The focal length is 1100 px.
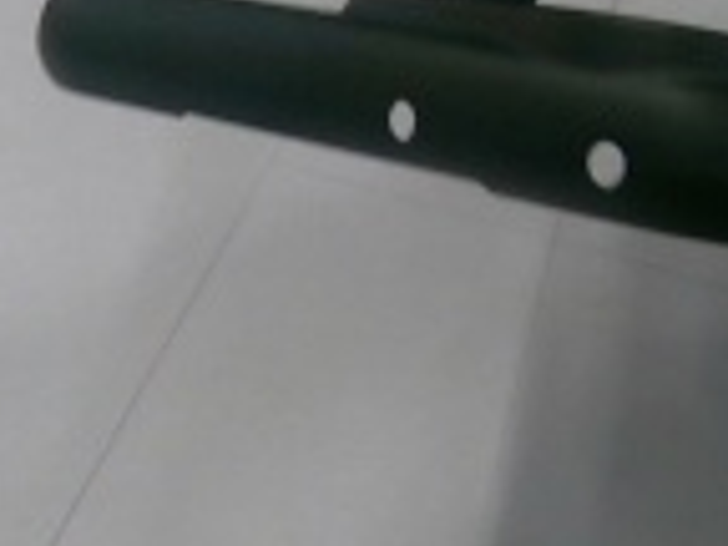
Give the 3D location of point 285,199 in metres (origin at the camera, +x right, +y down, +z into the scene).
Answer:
(-0.024, -0.022, 0.340)

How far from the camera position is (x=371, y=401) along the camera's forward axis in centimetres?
28.6

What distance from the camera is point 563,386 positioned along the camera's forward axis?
0.976 feet

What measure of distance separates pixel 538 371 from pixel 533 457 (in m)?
0.030

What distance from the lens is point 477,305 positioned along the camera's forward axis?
0.316 m

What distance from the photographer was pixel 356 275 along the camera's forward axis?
0.320m

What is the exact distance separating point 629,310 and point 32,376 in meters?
0.169

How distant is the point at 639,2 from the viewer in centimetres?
45.0

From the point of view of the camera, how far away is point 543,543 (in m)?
0.259

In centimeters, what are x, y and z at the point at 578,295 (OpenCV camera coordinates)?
(6.4, 0.7, 32.5)

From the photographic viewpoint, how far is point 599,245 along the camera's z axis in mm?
342

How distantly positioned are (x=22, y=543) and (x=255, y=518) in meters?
0.053

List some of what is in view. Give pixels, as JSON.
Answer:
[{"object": "case", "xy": [492, 123]}]

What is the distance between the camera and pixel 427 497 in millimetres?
266

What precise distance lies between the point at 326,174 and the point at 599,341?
102 millimetres
